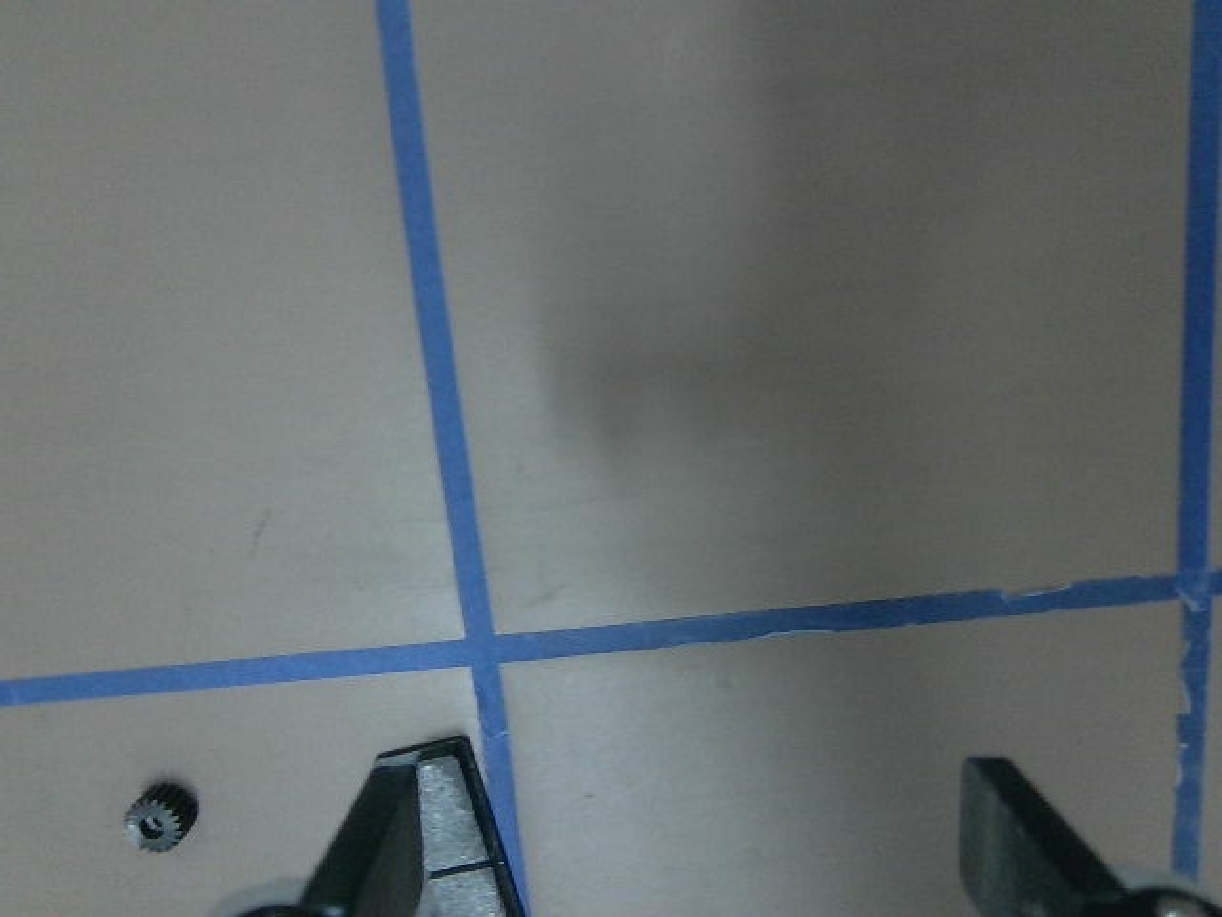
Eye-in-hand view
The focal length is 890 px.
The small black toothed bearing gear has a width of 21 millimetres.
